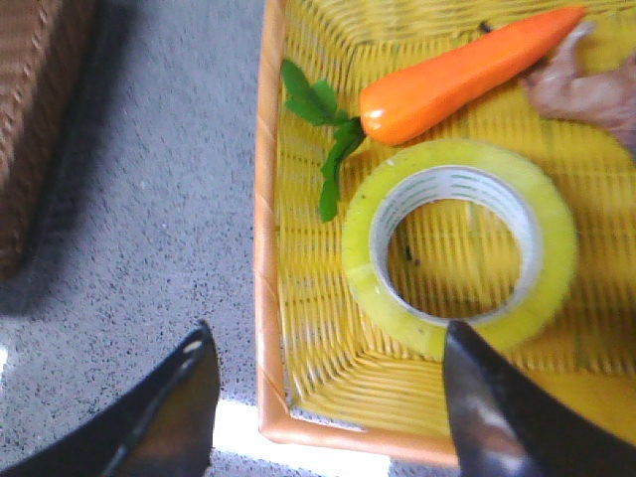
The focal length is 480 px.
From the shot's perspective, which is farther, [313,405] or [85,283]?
[85,283]

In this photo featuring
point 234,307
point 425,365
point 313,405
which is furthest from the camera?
point 234,307

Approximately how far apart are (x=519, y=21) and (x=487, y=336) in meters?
0.18

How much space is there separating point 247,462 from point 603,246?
0.794 ft

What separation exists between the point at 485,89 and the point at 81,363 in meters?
0.33

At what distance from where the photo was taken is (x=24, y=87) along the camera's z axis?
13.43 inches

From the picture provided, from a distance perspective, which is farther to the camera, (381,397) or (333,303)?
(333,303)

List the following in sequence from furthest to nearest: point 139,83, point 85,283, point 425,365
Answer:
point 139,83 > point 85,283 > point 425,365

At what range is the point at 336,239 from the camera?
30.0 centimetres

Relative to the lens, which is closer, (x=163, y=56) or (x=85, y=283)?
(x=85, y=283)

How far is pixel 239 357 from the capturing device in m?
0.32

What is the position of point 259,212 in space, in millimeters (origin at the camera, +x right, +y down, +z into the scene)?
(-34, -9, 266)

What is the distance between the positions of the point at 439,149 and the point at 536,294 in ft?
0.28

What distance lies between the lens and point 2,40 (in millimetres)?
444

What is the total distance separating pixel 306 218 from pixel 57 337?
21.5 centimetres

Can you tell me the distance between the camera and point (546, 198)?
23.8cm

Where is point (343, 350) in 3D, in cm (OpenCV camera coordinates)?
(1.2, 7.0, 27.7)

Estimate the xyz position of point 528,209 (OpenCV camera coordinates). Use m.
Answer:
(0.101, -0.009, 0.239)

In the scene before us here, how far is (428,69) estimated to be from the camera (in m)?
0.29

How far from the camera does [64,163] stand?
0.40 metres

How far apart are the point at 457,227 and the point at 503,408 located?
0.23 meters

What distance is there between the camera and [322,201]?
0.939 ft

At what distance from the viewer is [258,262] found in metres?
0.26
